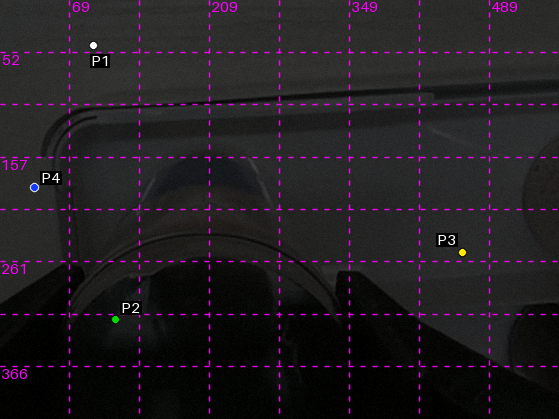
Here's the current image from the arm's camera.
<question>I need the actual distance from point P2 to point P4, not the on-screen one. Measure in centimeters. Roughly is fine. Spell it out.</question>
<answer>seventeen centimetres</answer>
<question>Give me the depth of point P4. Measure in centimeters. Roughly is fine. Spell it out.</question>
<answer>twenty-six centimetres</answer>
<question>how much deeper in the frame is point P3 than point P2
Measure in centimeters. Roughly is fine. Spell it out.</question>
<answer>seventeen centimetres</answer>
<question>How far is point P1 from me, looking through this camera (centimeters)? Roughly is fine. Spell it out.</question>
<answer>twenty-five centimetres</answer>
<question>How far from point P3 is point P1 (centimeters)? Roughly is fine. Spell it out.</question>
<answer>eighteen centimetres</answer>
